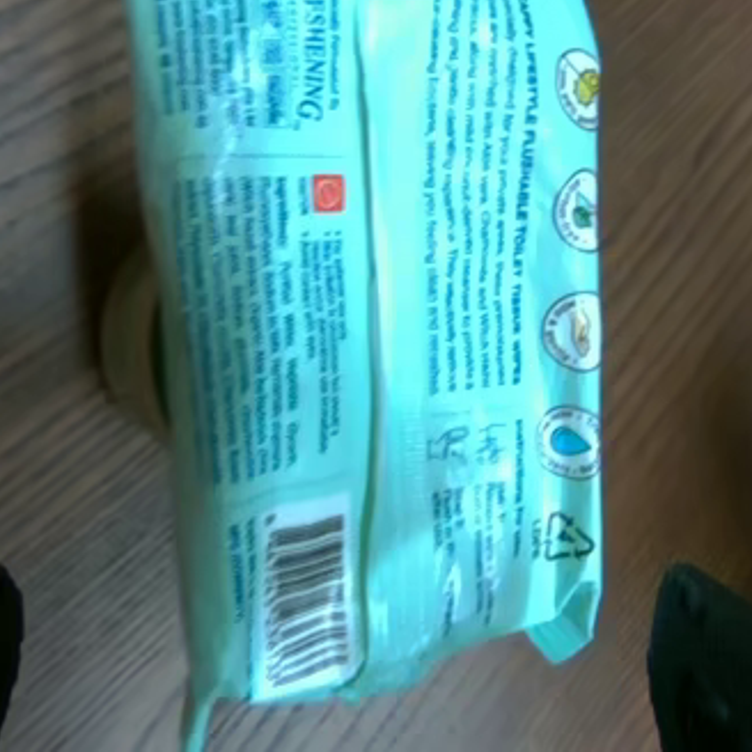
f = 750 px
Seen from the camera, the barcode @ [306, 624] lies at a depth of 10.7cm.
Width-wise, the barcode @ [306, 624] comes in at 1.3cm.
